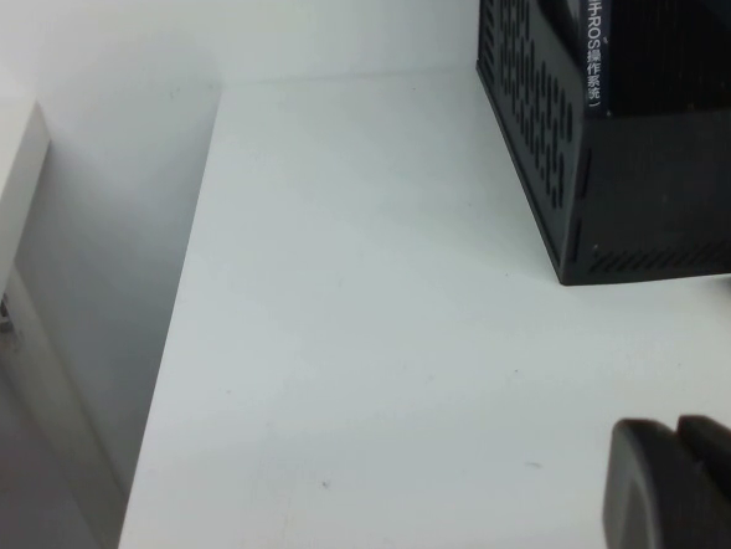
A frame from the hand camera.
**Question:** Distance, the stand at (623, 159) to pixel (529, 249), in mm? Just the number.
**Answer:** 91

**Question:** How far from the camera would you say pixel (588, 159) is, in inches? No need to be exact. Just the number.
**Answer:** 13

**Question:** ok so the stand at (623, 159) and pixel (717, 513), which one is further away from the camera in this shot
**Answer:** stand at (623, 159)

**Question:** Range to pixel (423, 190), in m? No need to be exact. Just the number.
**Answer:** 0.46

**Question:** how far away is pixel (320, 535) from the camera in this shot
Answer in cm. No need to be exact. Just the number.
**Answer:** 28

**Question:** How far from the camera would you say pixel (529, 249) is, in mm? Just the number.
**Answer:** 410

